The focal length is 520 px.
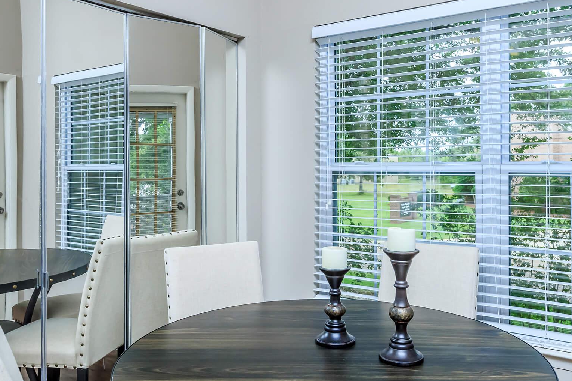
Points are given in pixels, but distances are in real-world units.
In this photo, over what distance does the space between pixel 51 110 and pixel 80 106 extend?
0.46 ft

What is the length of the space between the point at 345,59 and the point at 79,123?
146 centimetres

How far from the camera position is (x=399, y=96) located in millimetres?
2718

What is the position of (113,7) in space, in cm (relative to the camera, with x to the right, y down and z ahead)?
(-81, -87, 261)

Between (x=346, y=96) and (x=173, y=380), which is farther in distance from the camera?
(x=346, y=96)

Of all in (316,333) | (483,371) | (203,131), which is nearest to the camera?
(483,371)

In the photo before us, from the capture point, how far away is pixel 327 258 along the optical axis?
4.95 ft

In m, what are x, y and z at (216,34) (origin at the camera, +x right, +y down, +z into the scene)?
(-0.39, -0.90, 3.09)

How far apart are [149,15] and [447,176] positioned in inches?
67.8

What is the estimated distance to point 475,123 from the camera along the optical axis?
2455 mm

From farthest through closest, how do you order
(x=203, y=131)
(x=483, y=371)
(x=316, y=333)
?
(x=203, y=131) → (x=316, y=333) → (x=483, y=371)

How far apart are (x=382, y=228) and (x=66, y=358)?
5.42 feet

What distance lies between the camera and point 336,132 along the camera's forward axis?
9.89 feet

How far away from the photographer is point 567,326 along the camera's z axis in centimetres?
214

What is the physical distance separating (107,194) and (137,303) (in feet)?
1.88

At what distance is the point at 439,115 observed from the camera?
2.58 metres

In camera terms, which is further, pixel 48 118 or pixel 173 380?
pixel 48 118

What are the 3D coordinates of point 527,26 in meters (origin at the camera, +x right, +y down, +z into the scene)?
(1.10, -0.75, 2.28)

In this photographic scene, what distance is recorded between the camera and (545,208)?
2.23 m

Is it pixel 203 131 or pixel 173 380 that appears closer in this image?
pixel 173 380

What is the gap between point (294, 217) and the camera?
3169mm

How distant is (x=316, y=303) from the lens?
81.7 inches

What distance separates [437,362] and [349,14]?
83.1 inches
